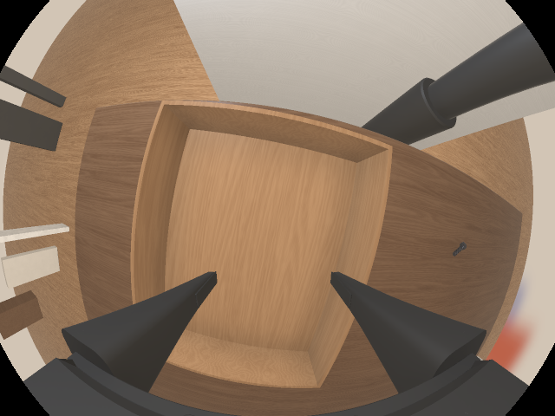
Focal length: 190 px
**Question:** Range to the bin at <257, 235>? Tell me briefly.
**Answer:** About 0.196 metres from the camera.

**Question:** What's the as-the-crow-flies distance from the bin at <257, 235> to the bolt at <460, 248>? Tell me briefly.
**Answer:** Straight line: 0.321 metres.

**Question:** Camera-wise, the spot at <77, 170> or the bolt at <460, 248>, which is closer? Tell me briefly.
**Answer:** The bolt at <460, 248> is the nearer one.

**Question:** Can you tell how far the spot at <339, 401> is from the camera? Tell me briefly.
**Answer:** It's about 0.215 metres away.

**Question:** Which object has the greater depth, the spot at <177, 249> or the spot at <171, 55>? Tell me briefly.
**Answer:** I'd go with the spot at <171, 55>.

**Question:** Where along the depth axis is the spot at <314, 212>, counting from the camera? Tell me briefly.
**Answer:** Its depth is about 0.199 metres.

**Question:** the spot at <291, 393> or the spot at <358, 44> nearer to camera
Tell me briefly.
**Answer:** Closer: the spot at <291, 393>

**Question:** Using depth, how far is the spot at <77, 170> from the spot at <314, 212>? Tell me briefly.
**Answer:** Somewhere around 1.588 metres.

